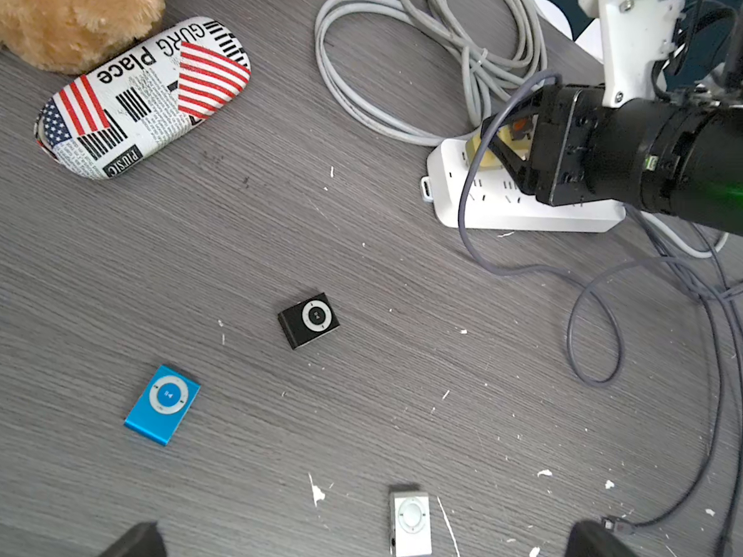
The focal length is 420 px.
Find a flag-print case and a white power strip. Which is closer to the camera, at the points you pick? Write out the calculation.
Flag-print case: pixel (127, 108), depth ~ 28.1 cm
White power strip: pixel (498, 207), depth ~ 38.5 cm
Comparison: 28.1 < 38.5
Answer: flag-print case
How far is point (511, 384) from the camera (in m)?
0.378
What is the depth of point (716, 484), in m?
0.441
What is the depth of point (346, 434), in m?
0.312
